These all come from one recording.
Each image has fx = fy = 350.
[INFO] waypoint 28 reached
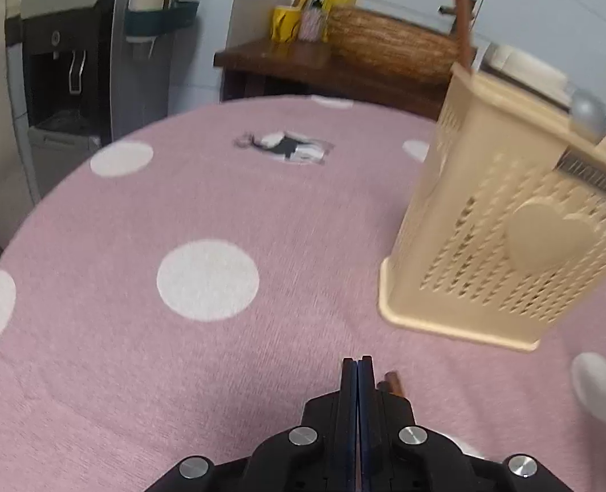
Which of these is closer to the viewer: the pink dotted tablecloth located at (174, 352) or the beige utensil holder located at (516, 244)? beige utensil holder
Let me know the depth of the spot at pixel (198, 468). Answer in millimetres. 64
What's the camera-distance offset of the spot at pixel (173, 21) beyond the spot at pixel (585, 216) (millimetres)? 462
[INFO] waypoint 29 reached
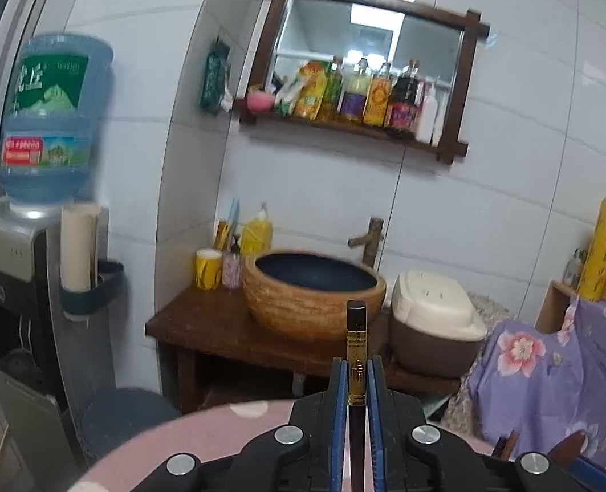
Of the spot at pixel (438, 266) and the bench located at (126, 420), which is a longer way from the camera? spot at pixel (438, 266)
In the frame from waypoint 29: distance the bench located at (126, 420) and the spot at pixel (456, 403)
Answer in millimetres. 861
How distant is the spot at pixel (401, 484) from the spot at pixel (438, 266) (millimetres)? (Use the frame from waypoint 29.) 1184
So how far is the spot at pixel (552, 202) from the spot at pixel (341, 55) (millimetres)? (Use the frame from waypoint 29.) 923
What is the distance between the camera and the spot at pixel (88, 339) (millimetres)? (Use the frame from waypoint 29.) 787
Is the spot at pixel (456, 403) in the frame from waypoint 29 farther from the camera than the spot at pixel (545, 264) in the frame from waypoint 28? yes
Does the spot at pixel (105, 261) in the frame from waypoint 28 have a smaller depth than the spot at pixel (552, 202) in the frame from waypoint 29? yes
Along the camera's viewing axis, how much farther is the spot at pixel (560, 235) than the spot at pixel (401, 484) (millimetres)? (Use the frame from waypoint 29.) 1005
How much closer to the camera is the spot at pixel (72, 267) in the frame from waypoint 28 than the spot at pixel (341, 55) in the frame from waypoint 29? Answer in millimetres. 841
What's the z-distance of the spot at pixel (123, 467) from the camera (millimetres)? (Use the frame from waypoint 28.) 130
